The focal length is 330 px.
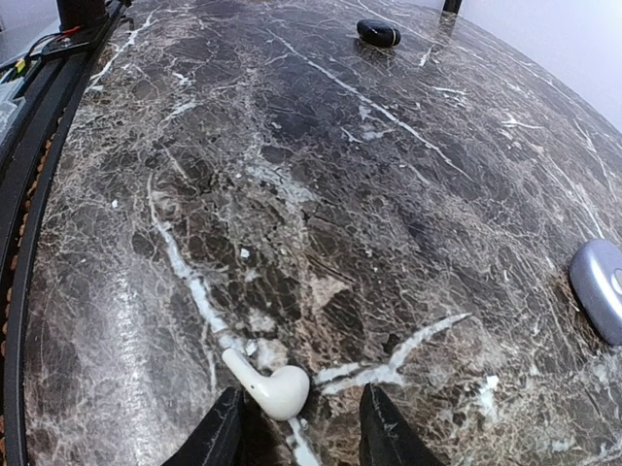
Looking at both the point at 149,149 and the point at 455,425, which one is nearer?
the point at 455,425

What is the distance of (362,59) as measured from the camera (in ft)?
0.94

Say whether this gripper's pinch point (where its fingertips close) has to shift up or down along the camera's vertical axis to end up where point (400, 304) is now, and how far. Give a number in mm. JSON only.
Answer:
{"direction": "up", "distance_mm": 24}

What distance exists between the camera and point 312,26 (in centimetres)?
34.6

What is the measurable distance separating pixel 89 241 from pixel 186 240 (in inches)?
1.82

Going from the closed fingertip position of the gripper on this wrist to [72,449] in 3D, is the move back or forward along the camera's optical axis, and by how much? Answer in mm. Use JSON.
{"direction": "back", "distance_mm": 17}

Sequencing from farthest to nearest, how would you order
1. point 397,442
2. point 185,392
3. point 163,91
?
point 163,91
point 185,392
point 397,442

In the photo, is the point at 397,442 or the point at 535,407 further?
the point at 535,407

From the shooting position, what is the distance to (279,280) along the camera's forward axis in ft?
0.42

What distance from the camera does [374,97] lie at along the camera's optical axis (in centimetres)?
23.7

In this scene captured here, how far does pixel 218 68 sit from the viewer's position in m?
0.24

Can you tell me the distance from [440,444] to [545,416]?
2.12 inches

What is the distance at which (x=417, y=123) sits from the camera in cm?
22.1

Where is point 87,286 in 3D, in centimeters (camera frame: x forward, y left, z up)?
(11.5, 8.7, -2.2)

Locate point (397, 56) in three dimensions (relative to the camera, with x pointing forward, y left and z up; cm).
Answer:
(31.1, -10.3, 18.9)

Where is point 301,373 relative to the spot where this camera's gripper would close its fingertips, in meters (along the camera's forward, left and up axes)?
(0.007, 0.000, 0.007)

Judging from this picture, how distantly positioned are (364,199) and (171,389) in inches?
4.79

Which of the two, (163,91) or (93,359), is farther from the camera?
(163,91)

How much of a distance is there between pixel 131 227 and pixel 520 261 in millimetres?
193

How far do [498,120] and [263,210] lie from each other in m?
0.24

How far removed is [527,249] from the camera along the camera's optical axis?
156 millimetres

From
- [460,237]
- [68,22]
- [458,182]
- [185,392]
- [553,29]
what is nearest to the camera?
[185,392]

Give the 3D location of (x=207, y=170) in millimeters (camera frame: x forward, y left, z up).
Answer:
(164, 48, 33)

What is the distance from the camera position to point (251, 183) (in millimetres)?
162

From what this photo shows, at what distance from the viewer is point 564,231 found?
170 mm

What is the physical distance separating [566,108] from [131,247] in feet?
1.68

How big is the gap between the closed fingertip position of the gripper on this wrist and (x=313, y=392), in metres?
0.01
